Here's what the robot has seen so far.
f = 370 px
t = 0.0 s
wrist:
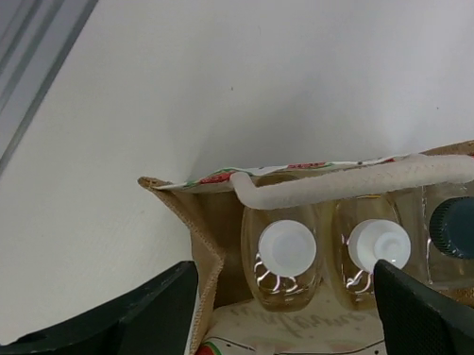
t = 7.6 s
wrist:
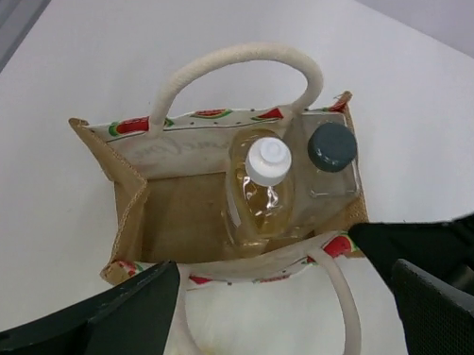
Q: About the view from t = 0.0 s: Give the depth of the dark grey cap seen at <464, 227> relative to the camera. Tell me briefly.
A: Along the camera's viewing axis, the dark grey cap seen at <464, 227> is 20.2 cm out.
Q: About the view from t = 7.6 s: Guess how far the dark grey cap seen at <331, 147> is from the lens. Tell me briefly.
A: In camera coordinates, the dark grey cap seen at <331, 147> has a depth of 26.5 cm.
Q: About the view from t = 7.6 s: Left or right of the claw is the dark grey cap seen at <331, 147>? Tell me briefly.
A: Relative to my fingers, the dark grey cap seen at <331, 147> is on my right.
